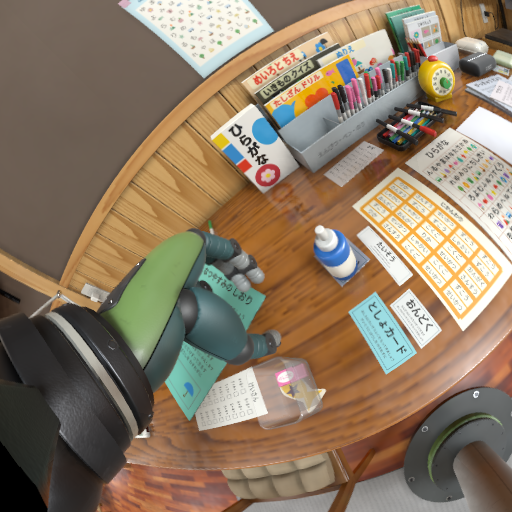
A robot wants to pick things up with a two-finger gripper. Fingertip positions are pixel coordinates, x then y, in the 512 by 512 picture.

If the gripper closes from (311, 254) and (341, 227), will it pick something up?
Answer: Yes

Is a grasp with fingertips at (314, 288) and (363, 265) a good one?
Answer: No

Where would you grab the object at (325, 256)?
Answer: [[308, 258], [351, 233]]

